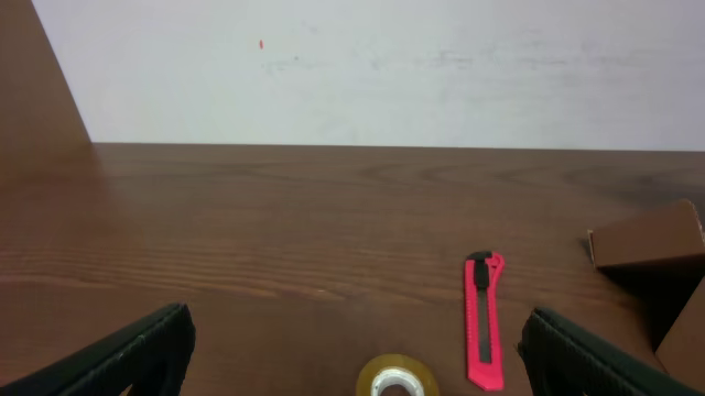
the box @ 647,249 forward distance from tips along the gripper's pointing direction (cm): 16.4
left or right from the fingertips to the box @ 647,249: right
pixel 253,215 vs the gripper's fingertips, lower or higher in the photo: higher
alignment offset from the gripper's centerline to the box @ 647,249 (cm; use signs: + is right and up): [23.2, -8.7]
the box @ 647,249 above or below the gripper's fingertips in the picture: above
